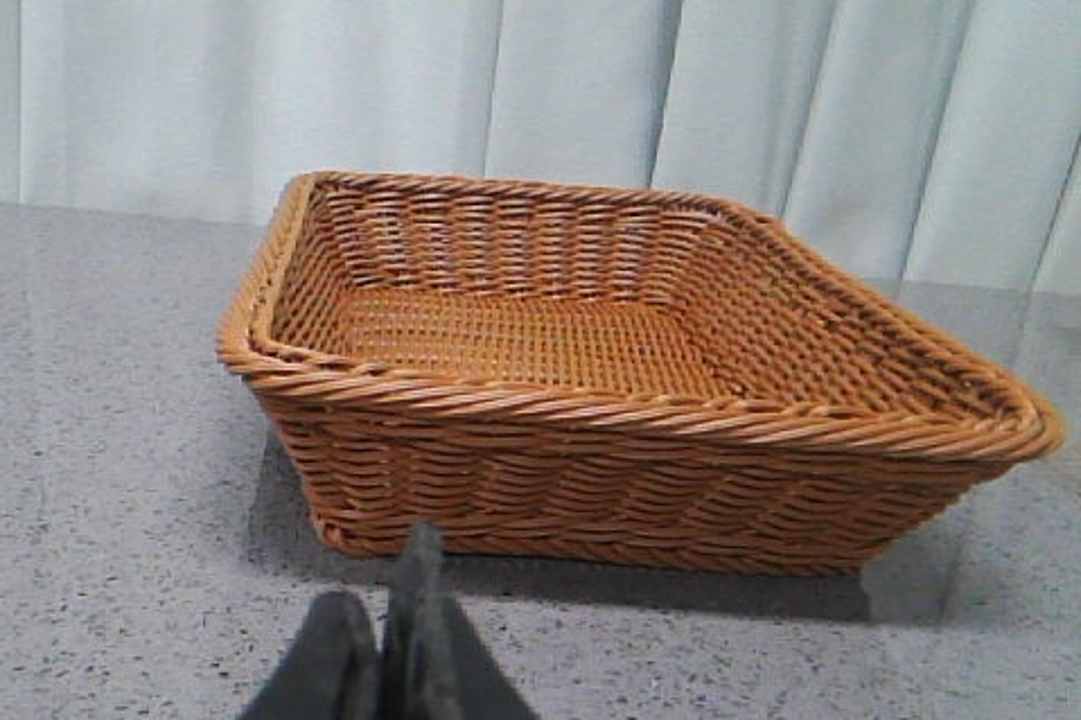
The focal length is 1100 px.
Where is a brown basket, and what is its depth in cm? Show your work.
Location: (772, 425)
Edges: (221, 356), (1043, 400)
Apparent span = sqrt((1043 - 221)^2 + (400 - 356)^2) = 823 px
Physical span: about 23.9 cm
Distance = focal length * physical span / apparent span = 1100 * 23.9 / 823 = 31.9 cm
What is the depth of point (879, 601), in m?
0.343
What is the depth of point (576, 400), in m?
0.291
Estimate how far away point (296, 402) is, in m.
0.297
